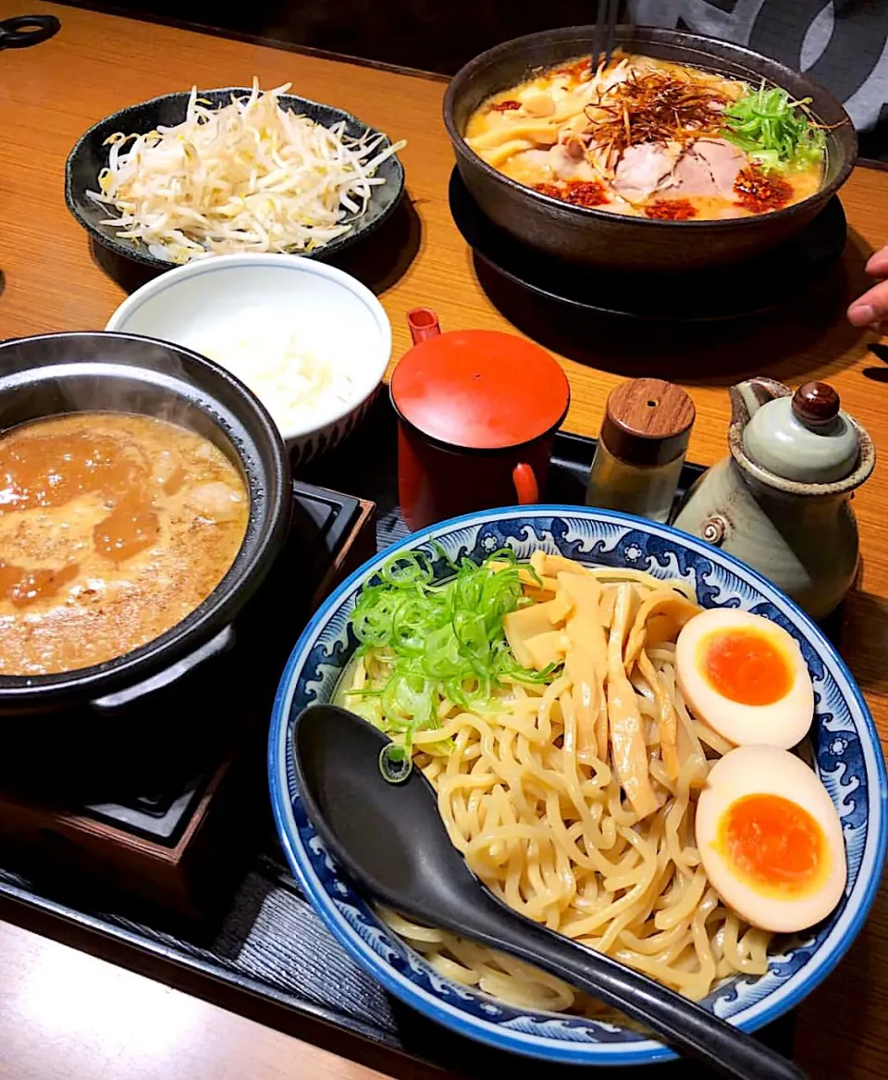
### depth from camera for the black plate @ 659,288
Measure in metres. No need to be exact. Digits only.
0.63

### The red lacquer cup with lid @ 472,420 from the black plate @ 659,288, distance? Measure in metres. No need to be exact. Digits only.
0.16

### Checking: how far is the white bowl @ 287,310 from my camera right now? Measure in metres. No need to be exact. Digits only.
0.65

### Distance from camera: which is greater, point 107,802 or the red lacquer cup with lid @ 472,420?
red lacquer cup with lid @ 472,420

